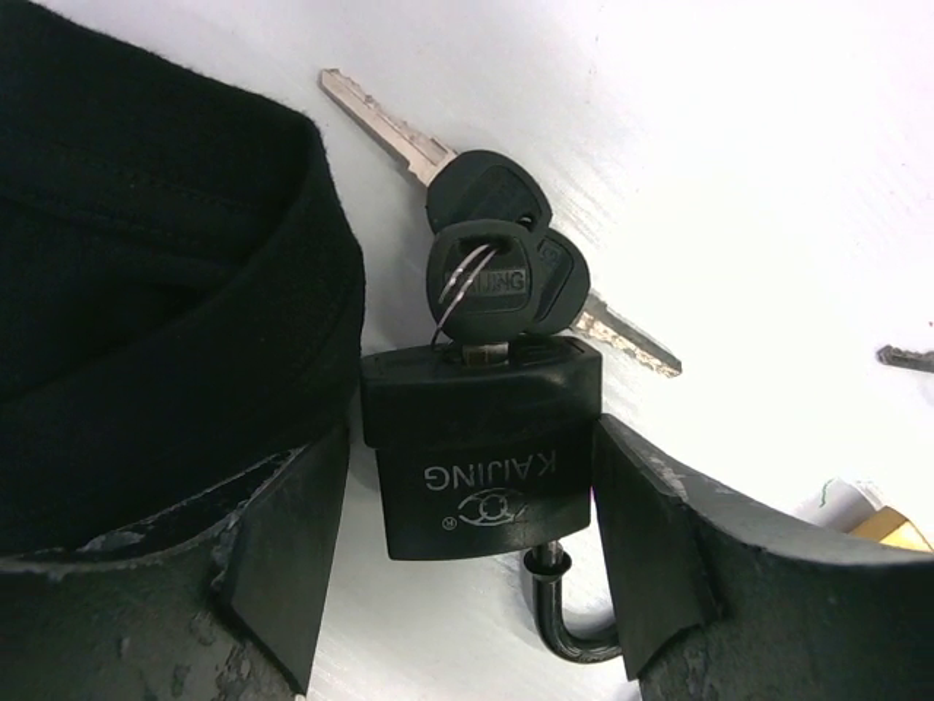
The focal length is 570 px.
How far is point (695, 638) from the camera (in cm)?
7.5
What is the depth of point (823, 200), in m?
0.15
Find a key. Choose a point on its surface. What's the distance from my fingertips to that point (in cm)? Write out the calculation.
Where the fingertips would meet: pixel (467, 423), depth ≈ 14.9 cm
Key: pixel (485, 278), depth ≈ 12.1 cm
Forward = object depth − fingertip depth = 12.1 − 14.9 = -2.8 cm
Right of the fingertips ≈ 0.4 cm
Down from the fingertips ≈ -3.4 cm
Total distance = √(forward² + right² + down²) = √((-2.8)² + 0.4² + (-3.4)²) = 4.4 cm
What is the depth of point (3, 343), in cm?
10.4
